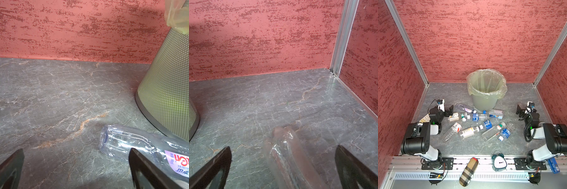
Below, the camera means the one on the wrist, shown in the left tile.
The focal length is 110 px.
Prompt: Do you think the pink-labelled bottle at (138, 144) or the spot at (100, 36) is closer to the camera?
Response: The pink-labelled bottle at (138, 144)

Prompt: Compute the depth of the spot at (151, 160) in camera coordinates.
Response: Around 17.5 cm

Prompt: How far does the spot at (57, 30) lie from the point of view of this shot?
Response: Around 35.4 cm

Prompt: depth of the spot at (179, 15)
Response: Around 19.7 cm

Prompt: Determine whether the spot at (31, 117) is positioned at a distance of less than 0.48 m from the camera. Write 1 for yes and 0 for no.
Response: 1

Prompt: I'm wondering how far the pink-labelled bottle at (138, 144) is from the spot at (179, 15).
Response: Around 20.3 cm

